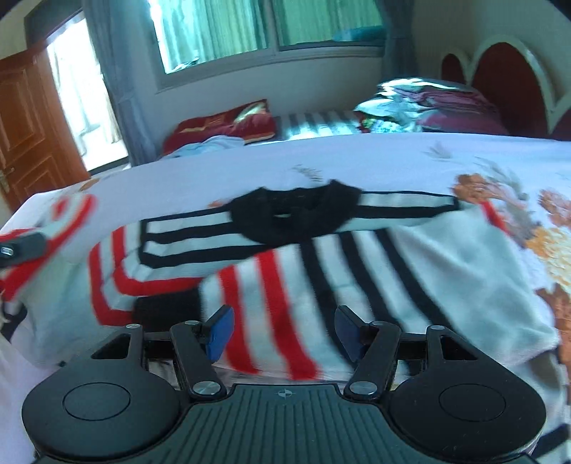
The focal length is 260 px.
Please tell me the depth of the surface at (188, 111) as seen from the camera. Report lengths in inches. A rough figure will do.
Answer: 63 inches
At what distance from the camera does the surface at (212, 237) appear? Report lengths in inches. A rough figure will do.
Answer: 11 inches
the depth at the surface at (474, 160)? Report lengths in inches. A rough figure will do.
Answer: 14 inches
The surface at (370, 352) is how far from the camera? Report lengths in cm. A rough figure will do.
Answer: 7 centimetres
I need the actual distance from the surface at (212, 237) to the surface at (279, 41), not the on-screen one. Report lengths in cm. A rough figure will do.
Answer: 178 centimetres
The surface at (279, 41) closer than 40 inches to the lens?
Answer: no
